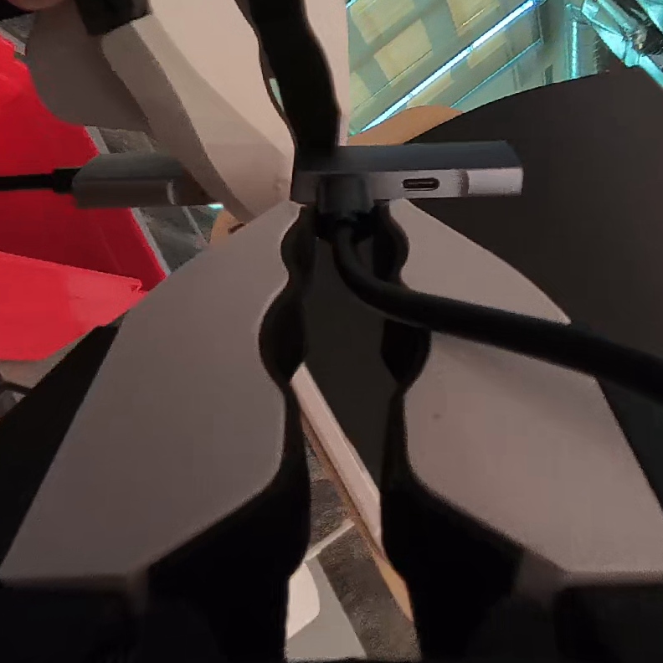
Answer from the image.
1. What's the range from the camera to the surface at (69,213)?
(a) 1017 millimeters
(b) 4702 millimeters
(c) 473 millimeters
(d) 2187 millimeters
c
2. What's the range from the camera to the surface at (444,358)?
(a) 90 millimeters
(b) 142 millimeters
a
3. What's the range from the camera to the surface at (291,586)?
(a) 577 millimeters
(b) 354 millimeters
a
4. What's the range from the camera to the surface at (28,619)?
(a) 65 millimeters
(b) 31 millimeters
a
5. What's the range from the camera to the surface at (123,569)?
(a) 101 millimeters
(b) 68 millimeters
b
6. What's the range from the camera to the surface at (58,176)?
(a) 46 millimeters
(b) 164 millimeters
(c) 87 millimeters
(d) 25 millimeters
b
